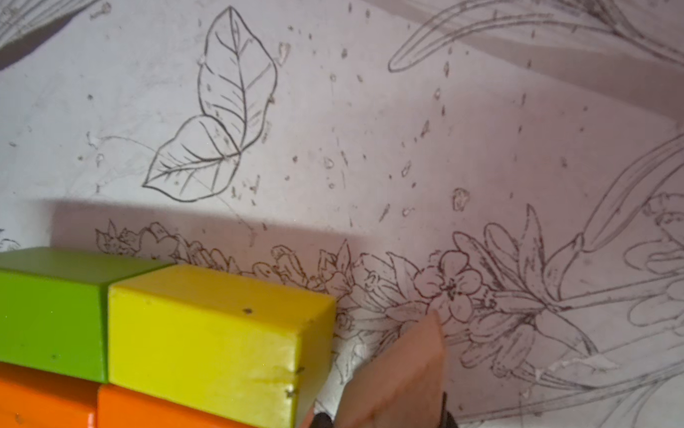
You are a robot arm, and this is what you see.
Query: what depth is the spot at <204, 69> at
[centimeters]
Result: Around 12.4 cm
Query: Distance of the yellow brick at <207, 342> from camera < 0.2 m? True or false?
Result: True
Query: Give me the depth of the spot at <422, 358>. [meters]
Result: Around 0.083 m
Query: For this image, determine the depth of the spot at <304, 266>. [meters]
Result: Around 0.118 m
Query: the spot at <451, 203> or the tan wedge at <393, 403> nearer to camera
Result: The tan wedge at <393, 403>
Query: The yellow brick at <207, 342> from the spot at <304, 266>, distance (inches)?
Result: Around 1.4 in
